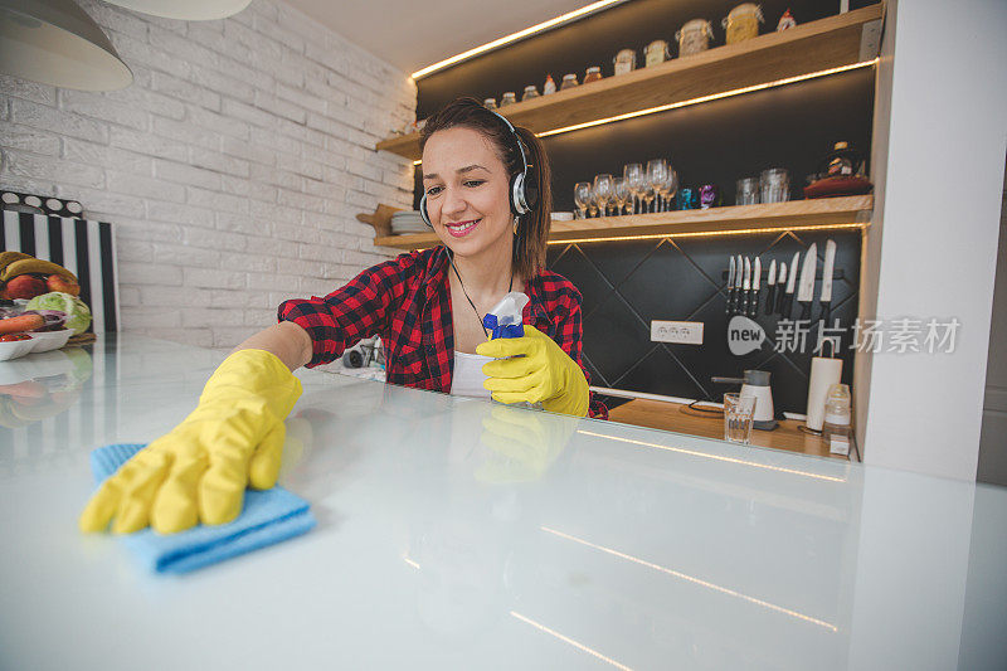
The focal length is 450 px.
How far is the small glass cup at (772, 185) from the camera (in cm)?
158.3
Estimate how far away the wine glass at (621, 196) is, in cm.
185.9
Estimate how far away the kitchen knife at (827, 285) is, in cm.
164.0
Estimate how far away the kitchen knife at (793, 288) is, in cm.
170.9
